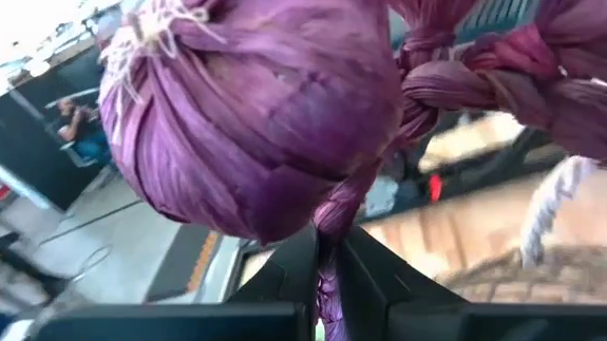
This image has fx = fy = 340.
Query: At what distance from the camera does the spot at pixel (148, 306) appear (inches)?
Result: About 1.3 inches.
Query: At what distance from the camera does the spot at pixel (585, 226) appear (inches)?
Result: About 17.8 inches.
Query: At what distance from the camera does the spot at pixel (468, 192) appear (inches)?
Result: About 22.3 inches.
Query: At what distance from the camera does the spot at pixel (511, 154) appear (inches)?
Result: About 21.3 inches.
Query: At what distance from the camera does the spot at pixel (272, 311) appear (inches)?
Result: About 1.3 inches.
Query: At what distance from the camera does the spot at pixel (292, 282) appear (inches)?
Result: About 2.5 inches.
